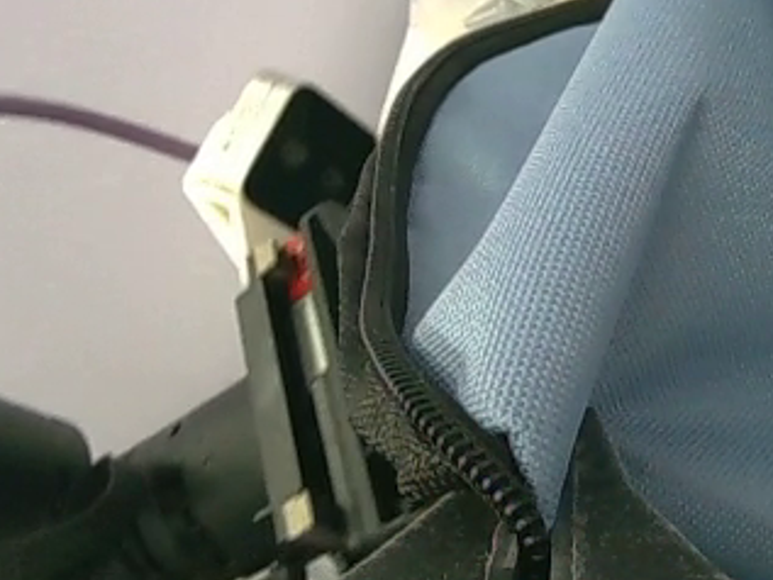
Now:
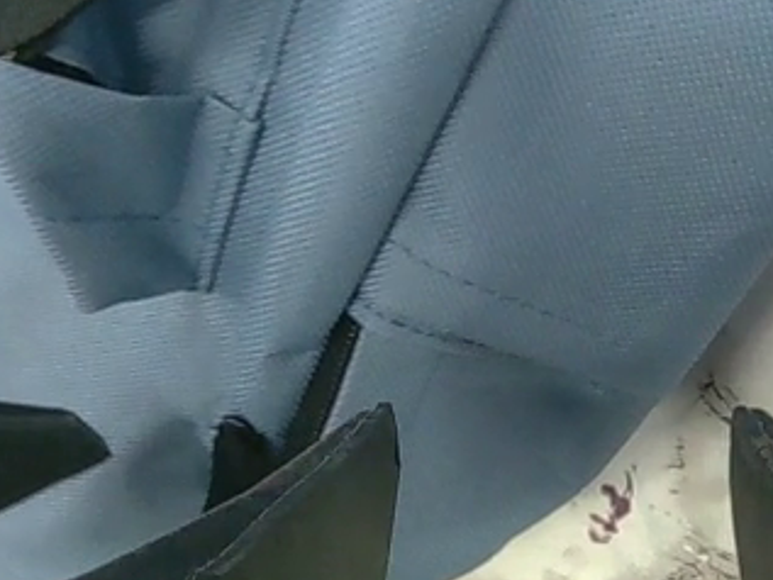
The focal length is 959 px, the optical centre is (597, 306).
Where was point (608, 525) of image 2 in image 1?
out of view
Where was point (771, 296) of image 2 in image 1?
out of view
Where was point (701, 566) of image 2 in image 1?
out of view
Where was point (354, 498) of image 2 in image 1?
on the gripper
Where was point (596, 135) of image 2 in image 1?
out of view
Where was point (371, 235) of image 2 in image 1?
out of view
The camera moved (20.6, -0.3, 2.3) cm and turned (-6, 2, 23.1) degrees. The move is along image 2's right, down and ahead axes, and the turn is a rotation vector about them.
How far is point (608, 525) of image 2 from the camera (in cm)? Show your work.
In image 1: out of view, so can't triangulate
Estimated depth ≈ 24.7 cm
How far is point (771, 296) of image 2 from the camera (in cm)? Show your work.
In image 1: out of view, so can't triangulate
Estimated depth ≈ 20.0 cm
